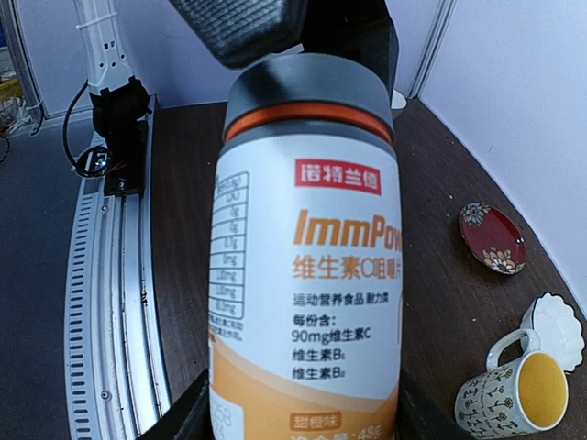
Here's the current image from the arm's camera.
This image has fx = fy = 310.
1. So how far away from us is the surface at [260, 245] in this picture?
About 6.3 centimeters
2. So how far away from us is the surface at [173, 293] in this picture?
About 35.9 centimeters
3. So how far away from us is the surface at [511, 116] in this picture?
About 56.4 centimeters
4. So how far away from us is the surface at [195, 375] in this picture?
About 30.1 centimeters
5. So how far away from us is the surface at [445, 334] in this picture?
About 37.1 centimeters
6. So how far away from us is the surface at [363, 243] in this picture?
About 6.3 centimeters
